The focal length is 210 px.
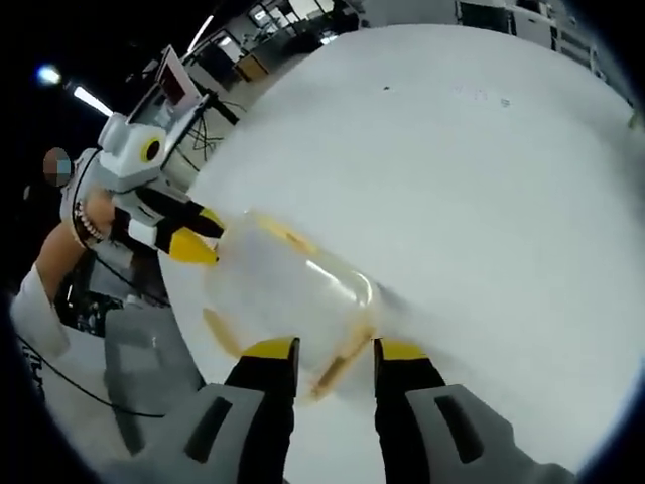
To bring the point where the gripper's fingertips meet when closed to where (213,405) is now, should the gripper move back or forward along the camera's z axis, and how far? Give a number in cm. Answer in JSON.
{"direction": "back", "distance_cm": 8.4}

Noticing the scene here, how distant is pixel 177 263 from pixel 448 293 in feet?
1.724

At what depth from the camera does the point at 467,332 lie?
14.1 cm

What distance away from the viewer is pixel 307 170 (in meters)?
0.298

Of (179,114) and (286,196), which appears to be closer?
(286,196)

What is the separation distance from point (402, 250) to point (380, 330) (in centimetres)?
7.7

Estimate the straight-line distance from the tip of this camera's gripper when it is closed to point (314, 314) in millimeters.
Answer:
89

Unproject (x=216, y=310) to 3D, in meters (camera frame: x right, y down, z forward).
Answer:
(-0.176, 0.101, 0.284)

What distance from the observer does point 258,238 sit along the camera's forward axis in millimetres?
292

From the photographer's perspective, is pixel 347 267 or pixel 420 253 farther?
pixel 347 267

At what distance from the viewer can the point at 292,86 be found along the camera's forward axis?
0.496 meters

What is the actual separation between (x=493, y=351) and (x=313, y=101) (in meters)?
0.510

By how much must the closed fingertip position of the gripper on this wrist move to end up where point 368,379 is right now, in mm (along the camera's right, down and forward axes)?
(23, 66, 35)

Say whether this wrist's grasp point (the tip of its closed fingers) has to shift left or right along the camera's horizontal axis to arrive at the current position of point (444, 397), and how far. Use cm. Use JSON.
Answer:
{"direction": "right", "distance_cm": 2.8}

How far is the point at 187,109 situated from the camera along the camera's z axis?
0.500 metres

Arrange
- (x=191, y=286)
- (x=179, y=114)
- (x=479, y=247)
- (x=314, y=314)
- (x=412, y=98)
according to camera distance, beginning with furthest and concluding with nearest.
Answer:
(x=179, y=114) > (x=191, y=286) > (x=412, y=98) > (x=314, y=314) > (x=479, y=247)

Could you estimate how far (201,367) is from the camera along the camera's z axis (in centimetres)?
26.0

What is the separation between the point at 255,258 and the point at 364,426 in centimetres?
24.3

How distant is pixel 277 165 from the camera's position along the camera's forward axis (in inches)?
13.39

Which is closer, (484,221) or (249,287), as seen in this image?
(484,221)

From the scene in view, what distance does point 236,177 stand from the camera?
1.307 ft

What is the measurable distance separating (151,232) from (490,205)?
1.065ft

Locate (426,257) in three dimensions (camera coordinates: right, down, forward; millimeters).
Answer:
(88, 12, 181)

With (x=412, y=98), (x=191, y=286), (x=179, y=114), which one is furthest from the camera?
(x=179, y=114)

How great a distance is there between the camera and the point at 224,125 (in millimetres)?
2355

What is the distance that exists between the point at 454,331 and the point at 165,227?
0.895 ft

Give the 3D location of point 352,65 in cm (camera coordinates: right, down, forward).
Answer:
(5.6, -46.5, 40.4)
